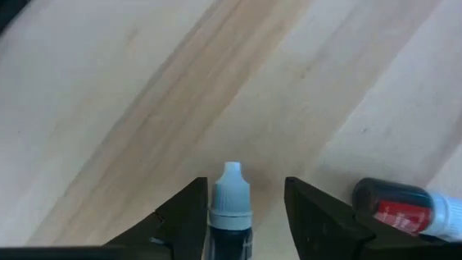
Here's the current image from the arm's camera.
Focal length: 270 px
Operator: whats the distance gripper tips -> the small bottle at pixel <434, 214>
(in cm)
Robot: About 6.9 centimetres from the small bottle at pixel <434, 214>.
